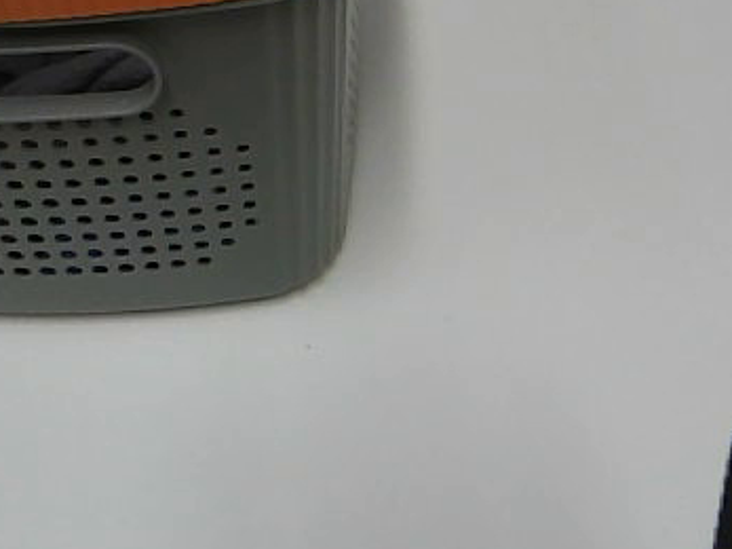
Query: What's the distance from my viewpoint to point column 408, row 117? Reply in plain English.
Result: The estimated depth of point column 408, row 117 from the camera is 0.523 m.
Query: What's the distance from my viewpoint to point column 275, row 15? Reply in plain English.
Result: The estimated depth of point column 275, row 15 from the camera is 0.318 m.
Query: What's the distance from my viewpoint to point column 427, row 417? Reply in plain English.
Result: The estimated depth of point column 427, row 417 from the camera is 0.414 m.
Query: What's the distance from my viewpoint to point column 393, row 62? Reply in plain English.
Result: The estimated depth of point column 393, row 62 from the camera is 0.550 m.
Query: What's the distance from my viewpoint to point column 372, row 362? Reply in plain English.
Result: The estimated depth of point column 372, row 362 from the camera is 0.430 m.
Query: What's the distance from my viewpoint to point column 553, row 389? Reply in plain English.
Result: The estimated depth of point column 553, row 389 from the camera is 0.421 m.
